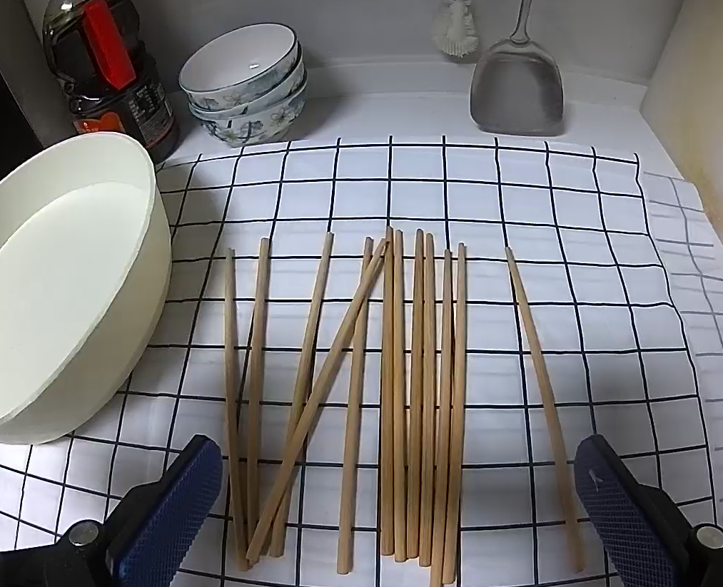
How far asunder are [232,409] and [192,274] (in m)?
0.123

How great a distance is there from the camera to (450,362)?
28.2cm

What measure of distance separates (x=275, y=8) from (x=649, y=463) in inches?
20.48

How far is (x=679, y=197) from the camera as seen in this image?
341 millimetres

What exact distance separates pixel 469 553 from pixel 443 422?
8.3cm

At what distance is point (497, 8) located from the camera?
1.208 ft

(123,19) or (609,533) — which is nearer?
(609,533)

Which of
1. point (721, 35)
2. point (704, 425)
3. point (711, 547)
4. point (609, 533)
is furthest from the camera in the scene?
point (721, 35)

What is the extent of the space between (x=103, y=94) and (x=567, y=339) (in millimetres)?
459

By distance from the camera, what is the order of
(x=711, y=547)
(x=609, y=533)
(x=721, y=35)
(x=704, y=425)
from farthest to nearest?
(x=721, y=35) > (x=704, y=425) > (x=609, y=533) > (x=711, y=547)

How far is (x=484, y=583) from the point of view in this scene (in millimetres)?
206

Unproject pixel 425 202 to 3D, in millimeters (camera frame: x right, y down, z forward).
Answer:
(53, -76, 359)

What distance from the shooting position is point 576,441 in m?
0.248

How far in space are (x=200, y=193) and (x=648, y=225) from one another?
0.412 m

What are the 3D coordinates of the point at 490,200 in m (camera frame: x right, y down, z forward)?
(0.108, -0.080, 0.355)

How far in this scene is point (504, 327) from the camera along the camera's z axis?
296 mm

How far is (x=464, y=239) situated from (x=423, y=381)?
4.92 inches

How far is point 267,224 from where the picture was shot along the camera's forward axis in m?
0.361

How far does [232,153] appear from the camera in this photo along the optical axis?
39.9 centimetres

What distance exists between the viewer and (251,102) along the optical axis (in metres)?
0.350

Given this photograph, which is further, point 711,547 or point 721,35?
point 721,35

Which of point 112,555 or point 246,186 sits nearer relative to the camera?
point 112,555

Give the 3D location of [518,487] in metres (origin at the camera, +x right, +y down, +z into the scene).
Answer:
(0.095, 0.118, 0.237)
